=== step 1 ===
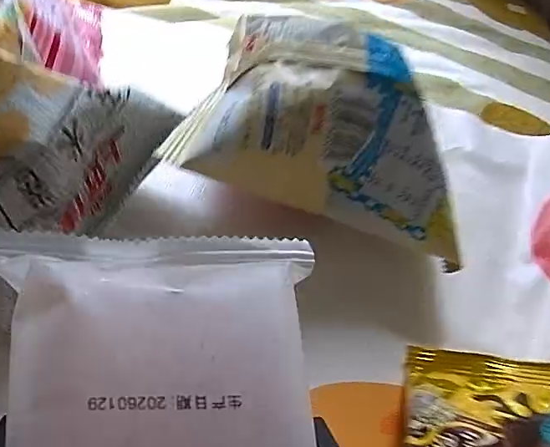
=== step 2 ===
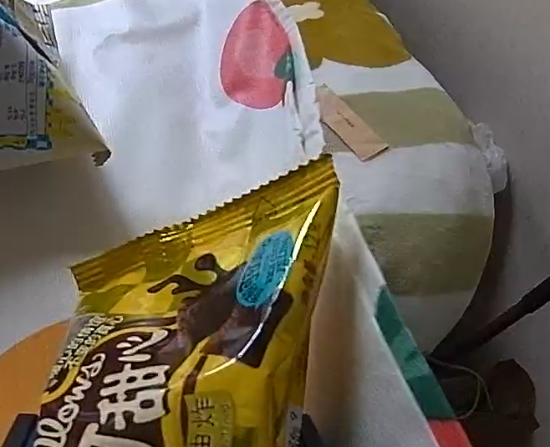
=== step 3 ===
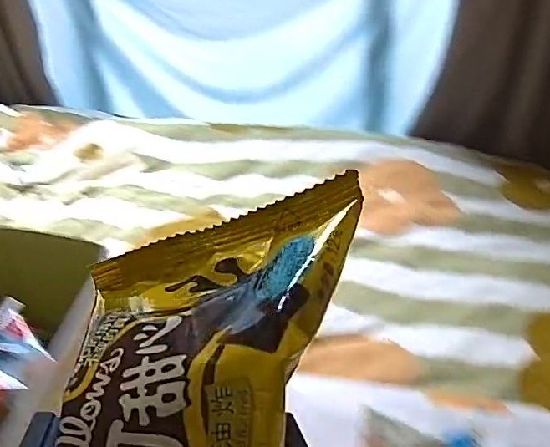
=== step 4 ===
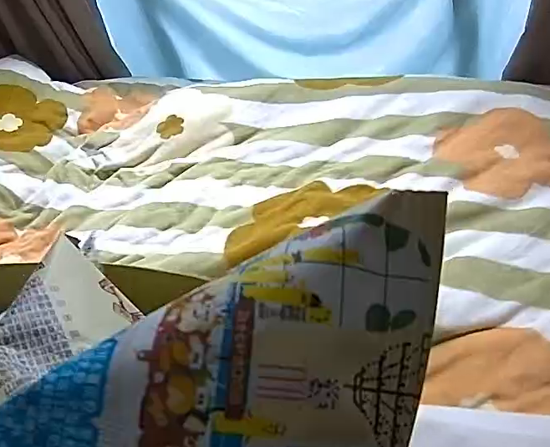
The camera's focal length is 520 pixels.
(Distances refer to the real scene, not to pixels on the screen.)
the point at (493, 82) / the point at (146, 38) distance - 103.6 cm
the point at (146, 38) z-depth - 152.9 cm
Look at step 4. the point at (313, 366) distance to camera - 7.8 cm
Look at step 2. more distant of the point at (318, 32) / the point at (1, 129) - The point at (318, 32)
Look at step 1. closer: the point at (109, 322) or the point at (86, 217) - The point at (109, 322)
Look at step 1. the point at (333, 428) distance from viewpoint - 17.4 cm
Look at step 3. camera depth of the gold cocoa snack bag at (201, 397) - 8.5 cm
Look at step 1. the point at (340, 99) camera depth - 19.1 cm
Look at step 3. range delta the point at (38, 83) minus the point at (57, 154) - 34.6 cm
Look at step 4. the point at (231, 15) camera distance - 143.2 cm
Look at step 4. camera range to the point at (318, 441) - 7.7 cm
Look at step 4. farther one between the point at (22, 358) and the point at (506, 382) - The point at (506, 382)
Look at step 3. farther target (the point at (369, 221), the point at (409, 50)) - The point at (409, 50)
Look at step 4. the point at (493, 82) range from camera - 105.6 cm
